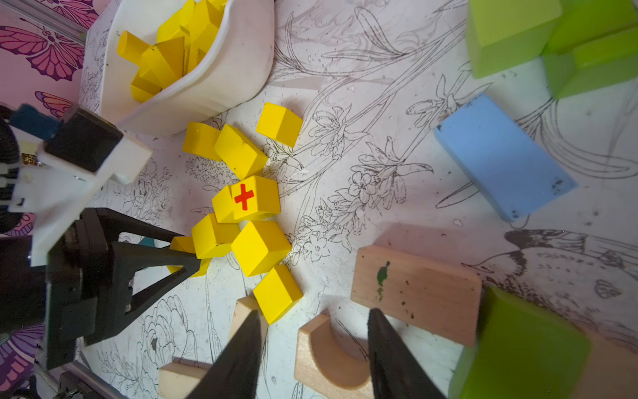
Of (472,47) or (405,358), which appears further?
(472,47)

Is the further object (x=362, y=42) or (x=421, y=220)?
(x=362, y=42)

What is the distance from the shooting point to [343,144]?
6.98 inches

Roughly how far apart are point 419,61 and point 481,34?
0.152 ft

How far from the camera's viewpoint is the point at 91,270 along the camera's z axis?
15.3 cm

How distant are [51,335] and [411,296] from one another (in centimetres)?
20.7

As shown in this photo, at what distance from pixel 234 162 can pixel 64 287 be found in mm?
137

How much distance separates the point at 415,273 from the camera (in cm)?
11.6

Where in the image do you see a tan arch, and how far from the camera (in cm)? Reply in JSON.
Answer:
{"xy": [331, 366], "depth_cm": 14.2}

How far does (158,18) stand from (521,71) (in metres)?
0.395

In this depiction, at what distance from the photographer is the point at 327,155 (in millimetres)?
183

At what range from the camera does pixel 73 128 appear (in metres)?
0.131

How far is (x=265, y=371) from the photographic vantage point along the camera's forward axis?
19.1 cm

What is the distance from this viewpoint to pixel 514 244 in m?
0.120

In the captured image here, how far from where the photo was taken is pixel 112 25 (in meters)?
0.290

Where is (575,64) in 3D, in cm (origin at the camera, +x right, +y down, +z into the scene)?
(11.2, -5.2, 9.5)

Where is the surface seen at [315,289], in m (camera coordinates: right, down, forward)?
(0.002, 0.069, 0.176)

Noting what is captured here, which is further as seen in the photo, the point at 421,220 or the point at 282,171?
the point at 282,171
